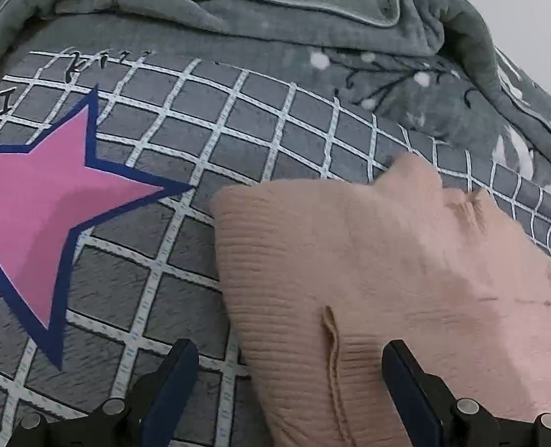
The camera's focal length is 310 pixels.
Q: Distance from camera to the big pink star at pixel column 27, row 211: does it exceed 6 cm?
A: yes
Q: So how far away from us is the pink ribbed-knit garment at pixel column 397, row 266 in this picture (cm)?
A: 16.5 cm from the camera.
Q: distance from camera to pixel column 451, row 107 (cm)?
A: Depth: 28.2 cm.
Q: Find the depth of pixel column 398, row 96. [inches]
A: Roughly 11.3 in.
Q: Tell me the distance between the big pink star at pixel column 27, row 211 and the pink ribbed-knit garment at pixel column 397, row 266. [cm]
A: It comes to 21.1 cm.
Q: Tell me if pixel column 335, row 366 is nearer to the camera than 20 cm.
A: yes
